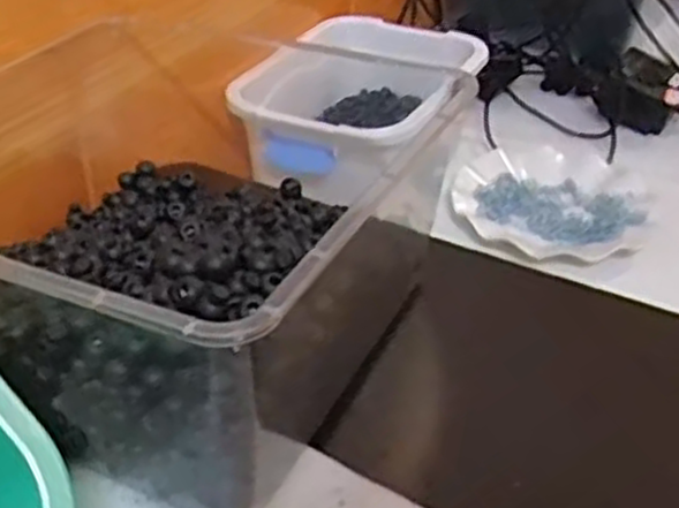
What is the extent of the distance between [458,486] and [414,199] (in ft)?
1.271

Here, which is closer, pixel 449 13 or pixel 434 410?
pixel 434 410

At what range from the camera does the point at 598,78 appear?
1.076 metres

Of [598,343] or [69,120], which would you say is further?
[69,120]

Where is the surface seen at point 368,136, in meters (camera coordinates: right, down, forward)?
(0.025, -0.105, 0.776)

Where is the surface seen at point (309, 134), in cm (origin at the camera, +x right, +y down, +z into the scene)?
(-2.8, -11.0, 80.1)

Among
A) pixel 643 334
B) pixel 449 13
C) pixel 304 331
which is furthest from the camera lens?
pixel 449 13

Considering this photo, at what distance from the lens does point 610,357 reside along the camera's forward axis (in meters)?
0.548

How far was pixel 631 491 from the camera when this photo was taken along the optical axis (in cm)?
48.6

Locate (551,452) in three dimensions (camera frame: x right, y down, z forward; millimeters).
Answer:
(116, 108, 505)

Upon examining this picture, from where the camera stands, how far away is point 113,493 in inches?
18.27

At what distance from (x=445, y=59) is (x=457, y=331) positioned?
0.448 meters

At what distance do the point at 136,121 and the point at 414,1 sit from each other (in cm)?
63.1

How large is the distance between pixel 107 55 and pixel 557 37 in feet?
2.234

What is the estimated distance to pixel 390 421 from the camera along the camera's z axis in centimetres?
53.8

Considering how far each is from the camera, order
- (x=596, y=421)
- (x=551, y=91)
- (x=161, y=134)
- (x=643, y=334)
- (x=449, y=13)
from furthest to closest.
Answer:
(x=449, y=13)
(x=551, y=91)
(x=161, y=134)
(x=643, y=334)
(x=596, y=421)

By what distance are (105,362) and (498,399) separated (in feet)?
0.801

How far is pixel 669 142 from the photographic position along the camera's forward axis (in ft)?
3.446

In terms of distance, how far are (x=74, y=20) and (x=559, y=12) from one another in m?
0.726

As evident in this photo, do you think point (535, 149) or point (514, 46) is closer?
point (535, 149)

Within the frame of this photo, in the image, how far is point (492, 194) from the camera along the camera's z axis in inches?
35.98

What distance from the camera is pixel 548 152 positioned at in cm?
98.6

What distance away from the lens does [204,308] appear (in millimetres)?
409
